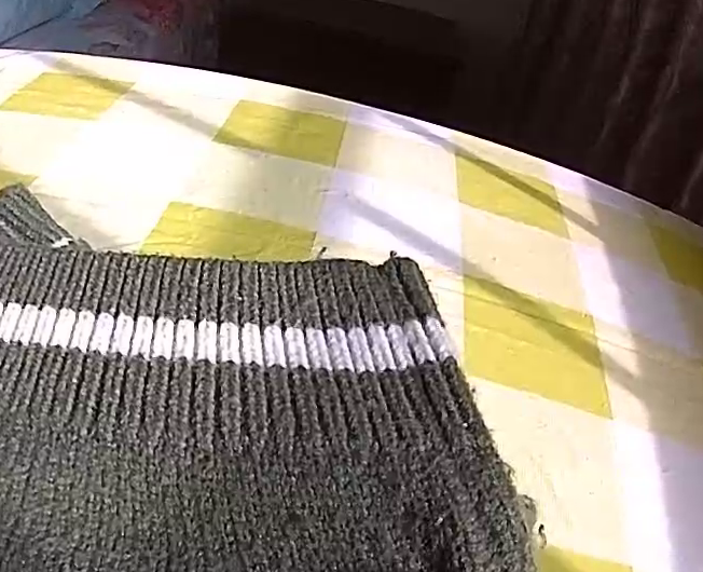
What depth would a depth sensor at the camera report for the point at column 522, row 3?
152.8 cm

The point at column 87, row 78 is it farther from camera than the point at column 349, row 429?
yes

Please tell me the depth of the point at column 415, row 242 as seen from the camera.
26.4 cm

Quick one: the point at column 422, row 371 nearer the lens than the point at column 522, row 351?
yes

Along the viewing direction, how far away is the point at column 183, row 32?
123.4 cm

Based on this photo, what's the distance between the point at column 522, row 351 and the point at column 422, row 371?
9.1 cm

